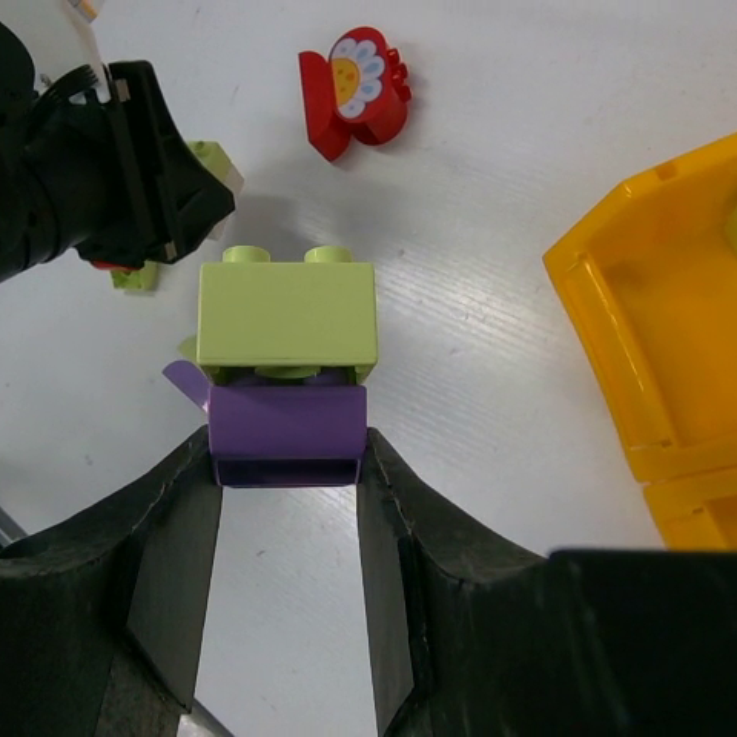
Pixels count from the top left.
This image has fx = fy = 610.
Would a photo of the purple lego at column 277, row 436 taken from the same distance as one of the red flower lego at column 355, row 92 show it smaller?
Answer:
Yes.
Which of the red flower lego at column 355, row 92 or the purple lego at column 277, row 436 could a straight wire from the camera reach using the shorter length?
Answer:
The purple lego.
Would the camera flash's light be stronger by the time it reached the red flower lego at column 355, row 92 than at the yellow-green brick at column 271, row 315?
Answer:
No.
